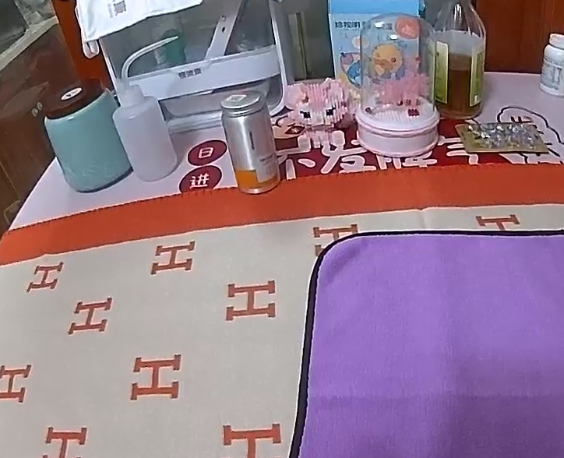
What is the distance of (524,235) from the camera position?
1.450 ft

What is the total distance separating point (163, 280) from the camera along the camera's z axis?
0.486m

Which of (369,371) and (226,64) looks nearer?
(369,371)

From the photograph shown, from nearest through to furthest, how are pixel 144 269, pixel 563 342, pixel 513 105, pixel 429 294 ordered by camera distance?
pixel 563 342, pixel 429 294, pixel 144 269, pixel 513 105

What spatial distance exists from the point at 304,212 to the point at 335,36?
0.278 meters

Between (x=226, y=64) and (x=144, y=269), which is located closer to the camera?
(x=144, y=269)

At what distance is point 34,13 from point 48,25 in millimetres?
40

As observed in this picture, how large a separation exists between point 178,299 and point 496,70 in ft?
2.254

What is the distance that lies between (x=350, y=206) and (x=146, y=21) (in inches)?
15.24

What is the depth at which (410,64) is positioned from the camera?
561 millimetres

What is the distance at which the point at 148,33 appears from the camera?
0.618 metres

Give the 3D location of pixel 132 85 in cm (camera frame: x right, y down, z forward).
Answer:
(-21.2, -21.1, 64.1)

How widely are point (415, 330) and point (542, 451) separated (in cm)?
14.4

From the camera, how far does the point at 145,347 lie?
16.67 inches

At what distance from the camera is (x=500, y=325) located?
0.368 metres

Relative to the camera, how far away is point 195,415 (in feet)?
1.188

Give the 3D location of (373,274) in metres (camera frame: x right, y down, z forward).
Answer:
(0.084, 0.041, 0.433)

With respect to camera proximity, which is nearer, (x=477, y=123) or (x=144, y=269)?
(x=144, y=269)

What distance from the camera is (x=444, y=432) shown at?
0.309 meters

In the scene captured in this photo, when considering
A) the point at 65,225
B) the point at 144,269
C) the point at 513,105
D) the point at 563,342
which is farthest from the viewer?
the point at 513,105

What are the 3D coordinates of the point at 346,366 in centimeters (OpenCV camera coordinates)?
(5.1, 10.9, 36.7)

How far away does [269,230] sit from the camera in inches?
20.22

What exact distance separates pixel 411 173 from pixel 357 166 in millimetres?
66
